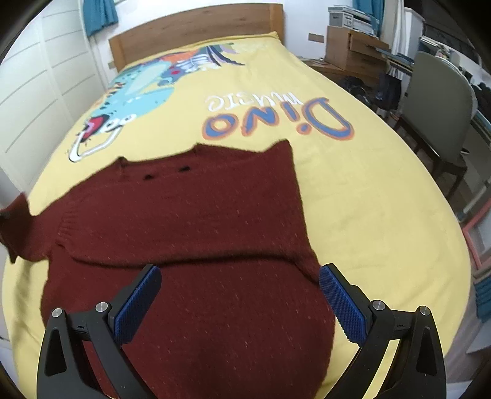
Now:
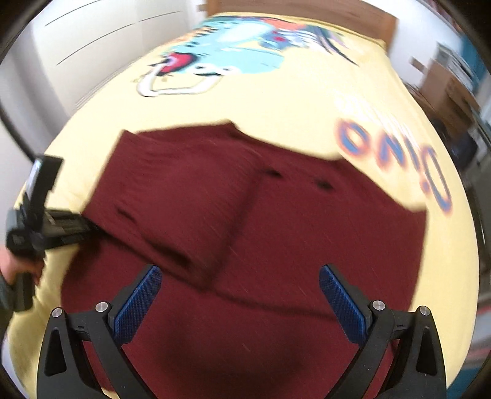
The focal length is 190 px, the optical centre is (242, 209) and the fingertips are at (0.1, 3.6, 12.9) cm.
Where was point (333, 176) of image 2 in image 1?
[192, 160]
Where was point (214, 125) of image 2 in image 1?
[111, 164]
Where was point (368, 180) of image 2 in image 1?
[224, 149]
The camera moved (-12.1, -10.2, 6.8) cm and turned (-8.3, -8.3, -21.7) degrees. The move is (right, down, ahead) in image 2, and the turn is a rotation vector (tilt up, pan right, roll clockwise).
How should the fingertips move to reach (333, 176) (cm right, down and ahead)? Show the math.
Match in image 1: (192, 160)
Lens distortion: too large to triangulate
Depth by eye: about 23.6 cm
Right of the camera: about 12.4 cm
Down from the camera: about -4.6 cm
Offset = (right, down, depth) - fingertips = (12.4, -4.6, 23.6) - (0.1, 3.6, 12.9) = (12.3, -8.2, 10.7) cm
Between the fingers? no
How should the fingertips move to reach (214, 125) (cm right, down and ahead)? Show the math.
Match in image 1: (111, 164)
Lens distortion: too large to triangulate
Depth by eye: about 26.2 cm
Right of the camera: about -4.3 cm
Down from the camera: about -12.6 cm
Offset = (right, down, depth) - fingertips = (-4.3, -12.6, 26.2) - (0.1, 3.6, 12.9) = (-4.4, -16.2, 13.3) cm
Between the fingers? no
